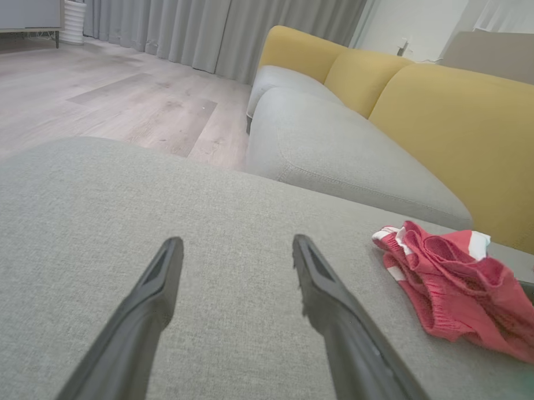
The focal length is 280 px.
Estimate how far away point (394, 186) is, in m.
0.68
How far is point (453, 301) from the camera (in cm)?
23.8
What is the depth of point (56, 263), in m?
0.22
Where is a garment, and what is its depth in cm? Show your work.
Location: (455, 288)
Endpoints: (423, 328), (509, 268)
Size in pixels = √((509 - 423)² + (328 - 268)²) = 105 px
Real size ≈ 8.2 cm
Depth = focal length · real size / size in pixels = 280 · 8.2 / 105 = 21.9 cm
